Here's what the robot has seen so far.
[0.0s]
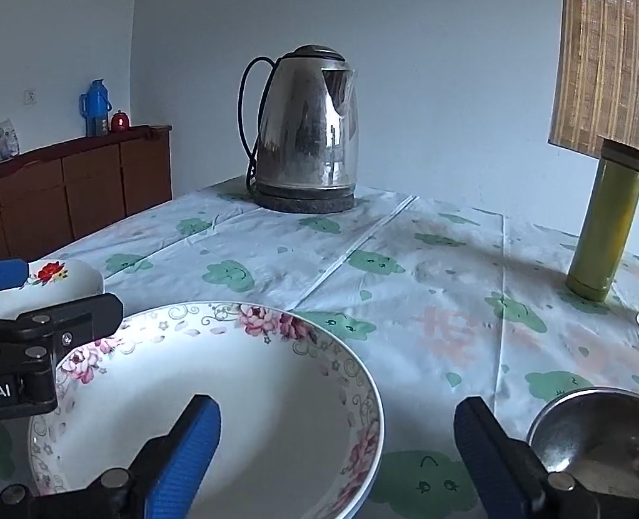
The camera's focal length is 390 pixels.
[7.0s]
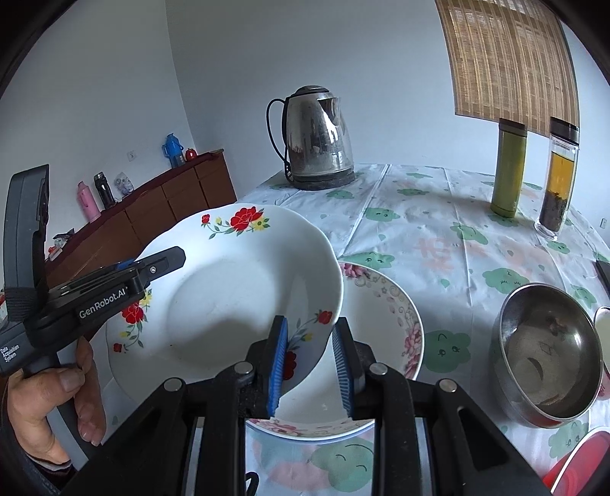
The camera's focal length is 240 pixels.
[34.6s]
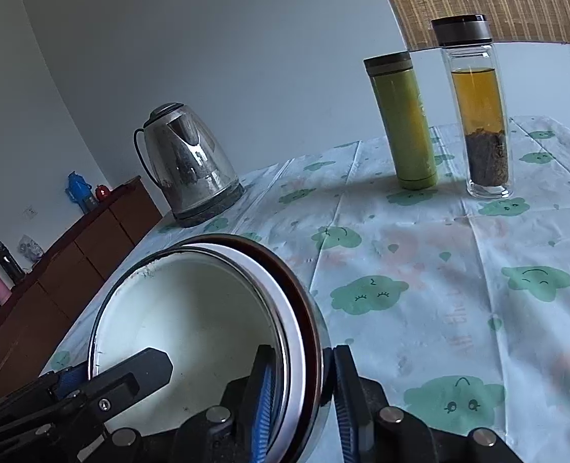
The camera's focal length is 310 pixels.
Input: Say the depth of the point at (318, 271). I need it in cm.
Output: 32.8cm.
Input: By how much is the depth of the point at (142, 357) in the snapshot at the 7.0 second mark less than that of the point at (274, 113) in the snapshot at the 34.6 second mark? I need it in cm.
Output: 168.7cm.
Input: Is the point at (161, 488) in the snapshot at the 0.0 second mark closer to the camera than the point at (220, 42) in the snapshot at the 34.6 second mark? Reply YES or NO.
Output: YES.
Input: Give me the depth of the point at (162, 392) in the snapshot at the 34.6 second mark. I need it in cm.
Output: 13.9cm.
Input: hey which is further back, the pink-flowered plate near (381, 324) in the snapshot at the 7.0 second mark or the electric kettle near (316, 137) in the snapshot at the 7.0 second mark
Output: The electric kettle.
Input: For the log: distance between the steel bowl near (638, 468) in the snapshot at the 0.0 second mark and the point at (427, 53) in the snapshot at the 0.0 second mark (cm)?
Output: 179.0cm.
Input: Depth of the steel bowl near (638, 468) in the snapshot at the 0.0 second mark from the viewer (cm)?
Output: 11.7cm.
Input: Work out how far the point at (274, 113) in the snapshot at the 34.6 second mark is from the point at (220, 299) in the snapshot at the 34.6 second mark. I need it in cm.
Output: 182.1cm.
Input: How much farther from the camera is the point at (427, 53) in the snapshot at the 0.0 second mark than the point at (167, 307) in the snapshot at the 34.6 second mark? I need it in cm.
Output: 137.7cm.
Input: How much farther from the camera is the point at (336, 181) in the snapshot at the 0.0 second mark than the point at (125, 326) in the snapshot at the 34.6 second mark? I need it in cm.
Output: 42.0cm.
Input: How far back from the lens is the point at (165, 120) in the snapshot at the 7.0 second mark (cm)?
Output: 182.0cm.
